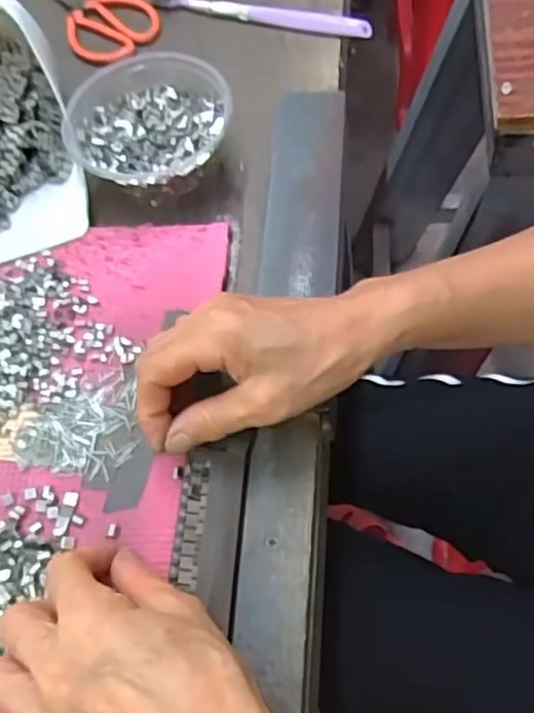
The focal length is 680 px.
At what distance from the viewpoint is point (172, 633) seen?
0.276 meters

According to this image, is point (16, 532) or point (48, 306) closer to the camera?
point (16, 532)

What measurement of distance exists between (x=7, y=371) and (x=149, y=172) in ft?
0.490

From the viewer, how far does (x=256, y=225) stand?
457 millimetres

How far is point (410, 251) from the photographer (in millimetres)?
1182

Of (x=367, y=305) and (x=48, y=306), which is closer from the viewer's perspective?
(x=367, y=305)

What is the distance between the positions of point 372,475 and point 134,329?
0.241m

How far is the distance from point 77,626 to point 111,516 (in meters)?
0.098

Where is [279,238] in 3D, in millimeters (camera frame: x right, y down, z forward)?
(9, -76, 445)

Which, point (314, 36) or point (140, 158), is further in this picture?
point (314, 36)

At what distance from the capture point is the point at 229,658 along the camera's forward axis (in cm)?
27.4

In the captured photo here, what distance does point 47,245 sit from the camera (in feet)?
1.521

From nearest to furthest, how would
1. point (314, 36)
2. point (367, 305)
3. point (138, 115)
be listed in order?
point (367, 305) < point (138, 115) < point (314, 36)

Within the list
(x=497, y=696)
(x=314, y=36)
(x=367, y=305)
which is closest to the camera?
(x=367, y=305)

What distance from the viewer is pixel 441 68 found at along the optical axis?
2.600ft

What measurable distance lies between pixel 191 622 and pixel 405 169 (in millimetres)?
829

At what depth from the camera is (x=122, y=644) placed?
26.8 cm

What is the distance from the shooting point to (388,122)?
1.435 m

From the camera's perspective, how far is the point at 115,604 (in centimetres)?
28.3

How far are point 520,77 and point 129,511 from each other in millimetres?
435

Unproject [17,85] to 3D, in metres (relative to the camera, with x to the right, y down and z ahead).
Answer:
(-0.166, -0.182, 0.478)

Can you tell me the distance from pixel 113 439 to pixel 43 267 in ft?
0.435

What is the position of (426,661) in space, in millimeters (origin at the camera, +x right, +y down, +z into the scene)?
(106, 202, 439)
